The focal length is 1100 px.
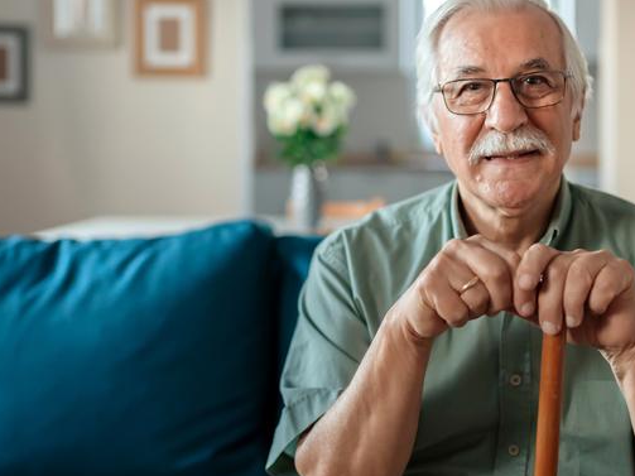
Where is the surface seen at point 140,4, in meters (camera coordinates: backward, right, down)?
(-5.91, -0.94, -1.25)

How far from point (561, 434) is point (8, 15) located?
515 centimetres

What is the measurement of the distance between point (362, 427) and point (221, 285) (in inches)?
20.6

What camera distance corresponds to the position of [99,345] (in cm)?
173

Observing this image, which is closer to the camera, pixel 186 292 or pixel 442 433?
pixel 442 433

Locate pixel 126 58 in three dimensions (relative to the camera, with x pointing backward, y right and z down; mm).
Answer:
(-5932, -1021, -960)

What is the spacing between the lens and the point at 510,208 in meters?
1.39

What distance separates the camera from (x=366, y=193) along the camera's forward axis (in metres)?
7.54

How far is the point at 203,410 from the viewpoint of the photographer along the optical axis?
1.74 m

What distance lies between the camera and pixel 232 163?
5971mm

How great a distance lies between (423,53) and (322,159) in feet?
9.19

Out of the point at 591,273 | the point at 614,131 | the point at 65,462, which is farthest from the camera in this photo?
the point at 614,131

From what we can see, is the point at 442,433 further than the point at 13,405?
No

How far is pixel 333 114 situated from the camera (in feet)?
13.8

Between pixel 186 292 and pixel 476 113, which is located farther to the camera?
pixel 186 292

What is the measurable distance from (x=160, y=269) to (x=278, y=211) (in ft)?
18.8

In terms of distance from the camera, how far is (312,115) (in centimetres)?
418

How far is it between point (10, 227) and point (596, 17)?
4026 mm

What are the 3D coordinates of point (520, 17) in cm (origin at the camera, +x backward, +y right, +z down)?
(-137, 25, -28)

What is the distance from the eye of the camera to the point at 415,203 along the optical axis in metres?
1.56

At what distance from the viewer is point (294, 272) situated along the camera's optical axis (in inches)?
71.8

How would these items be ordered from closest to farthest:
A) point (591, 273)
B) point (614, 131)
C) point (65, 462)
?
point (591, 273) < point (65, 462) < point (614, 131)

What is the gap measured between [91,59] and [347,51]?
198cm
